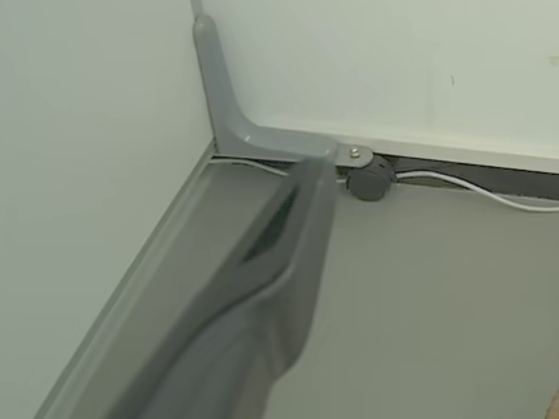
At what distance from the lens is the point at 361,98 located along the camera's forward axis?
730 millimetres

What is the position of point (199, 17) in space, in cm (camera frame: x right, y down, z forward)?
(-8.1, -19.8, 69.0)

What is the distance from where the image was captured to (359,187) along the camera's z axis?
75.6 cm

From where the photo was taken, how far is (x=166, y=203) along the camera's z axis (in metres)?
0.69

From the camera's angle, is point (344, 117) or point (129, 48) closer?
point (129, 48)

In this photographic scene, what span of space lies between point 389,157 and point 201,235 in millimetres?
229

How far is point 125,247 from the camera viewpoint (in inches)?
24.62

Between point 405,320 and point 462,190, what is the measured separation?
204mm

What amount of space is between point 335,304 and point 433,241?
0.438 feet

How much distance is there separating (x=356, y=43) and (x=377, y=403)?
0.36m

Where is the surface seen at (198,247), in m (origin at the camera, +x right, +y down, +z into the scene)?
(-0.082, 0.040, 0.741)

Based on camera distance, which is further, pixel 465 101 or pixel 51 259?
pixel 465 101

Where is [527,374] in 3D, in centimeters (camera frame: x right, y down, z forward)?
(22.4, 15.4, 57.1)

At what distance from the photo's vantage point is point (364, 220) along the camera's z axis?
29.20 inches

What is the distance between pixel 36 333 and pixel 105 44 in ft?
0.74

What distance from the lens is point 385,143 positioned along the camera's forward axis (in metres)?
0.75

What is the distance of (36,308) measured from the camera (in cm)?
52.5

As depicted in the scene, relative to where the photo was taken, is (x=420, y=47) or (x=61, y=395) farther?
(x=420, y=47)

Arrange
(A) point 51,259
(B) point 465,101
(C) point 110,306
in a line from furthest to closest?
(B) point 465,101, (C) point 110,306, (A) point 51,259

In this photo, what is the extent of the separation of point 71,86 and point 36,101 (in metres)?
0.04

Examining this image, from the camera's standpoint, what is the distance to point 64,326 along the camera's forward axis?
1.829ft

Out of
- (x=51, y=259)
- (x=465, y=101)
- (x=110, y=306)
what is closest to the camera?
(x=51, y=259)

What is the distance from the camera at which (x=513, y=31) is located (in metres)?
0.62
